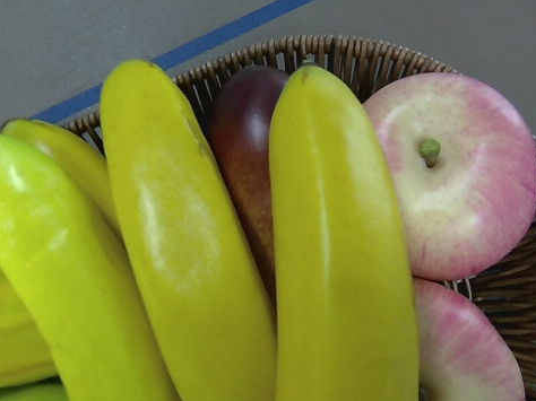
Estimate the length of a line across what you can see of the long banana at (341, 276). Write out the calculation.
True size ≈ 3.9 cm
Edges: (276, 275), (409, 279)
Size in pixels = √((409 − 276)² + (279 − 275)²) = 133 px
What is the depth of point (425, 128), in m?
0.198
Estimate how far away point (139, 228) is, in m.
0.176
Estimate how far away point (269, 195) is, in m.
0.203
